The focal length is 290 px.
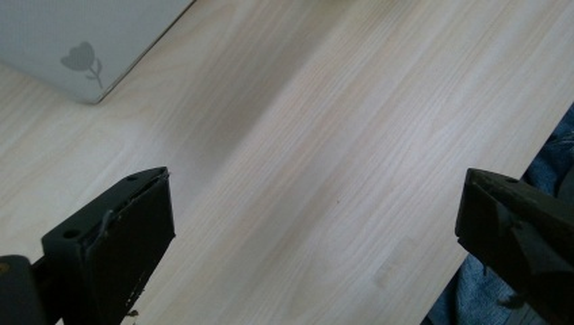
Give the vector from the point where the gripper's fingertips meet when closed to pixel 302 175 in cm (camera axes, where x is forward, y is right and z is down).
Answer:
(8.8, 0.1, 0.1)

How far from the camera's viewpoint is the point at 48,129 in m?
0.202

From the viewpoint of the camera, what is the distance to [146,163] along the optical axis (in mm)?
201

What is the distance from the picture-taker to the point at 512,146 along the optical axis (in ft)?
0.678

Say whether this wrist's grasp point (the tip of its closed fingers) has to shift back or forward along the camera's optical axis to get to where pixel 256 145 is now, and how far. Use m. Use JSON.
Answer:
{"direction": "forward", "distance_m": 0.090}

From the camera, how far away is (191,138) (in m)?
0.203

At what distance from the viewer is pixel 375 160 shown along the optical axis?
0.204 meters

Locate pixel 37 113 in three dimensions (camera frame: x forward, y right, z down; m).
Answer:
(0.203, -0.174, -0.035)

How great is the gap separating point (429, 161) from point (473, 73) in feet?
0.243

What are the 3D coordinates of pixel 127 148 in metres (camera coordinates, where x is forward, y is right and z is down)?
(0.202, -0.110, -0.010)

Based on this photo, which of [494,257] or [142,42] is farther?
[142,42]

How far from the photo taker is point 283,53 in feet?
0.695

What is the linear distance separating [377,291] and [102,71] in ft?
0.762

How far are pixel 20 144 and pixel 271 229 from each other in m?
0.182

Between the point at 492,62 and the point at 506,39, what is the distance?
22 mm

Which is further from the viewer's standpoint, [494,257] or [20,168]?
[20,168]

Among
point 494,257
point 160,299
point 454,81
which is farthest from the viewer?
point 454,81

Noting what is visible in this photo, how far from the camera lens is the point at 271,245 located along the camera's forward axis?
0.641ft

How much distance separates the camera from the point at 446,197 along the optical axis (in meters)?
0.202

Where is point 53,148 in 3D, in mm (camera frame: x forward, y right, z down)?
(201, -161, -10)

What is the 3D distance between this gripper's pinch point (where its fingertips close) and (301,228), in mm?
91

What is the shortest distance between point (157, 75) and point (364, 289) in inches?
8.07

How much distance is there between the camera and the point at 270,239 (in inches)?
7.71

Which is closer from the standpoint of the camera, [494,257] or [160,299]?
[494,257]

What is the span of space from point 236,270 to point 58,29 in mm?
177

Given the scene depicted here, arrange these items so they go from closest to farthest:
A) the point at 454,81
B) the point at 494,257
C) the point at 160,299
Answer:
the point at 494,257
the point at 160,299
the point at 454,81

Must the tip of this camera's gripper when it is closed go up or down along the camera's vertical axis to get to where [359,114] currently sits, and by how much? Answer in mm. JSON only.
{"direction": "up", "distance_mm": 42}
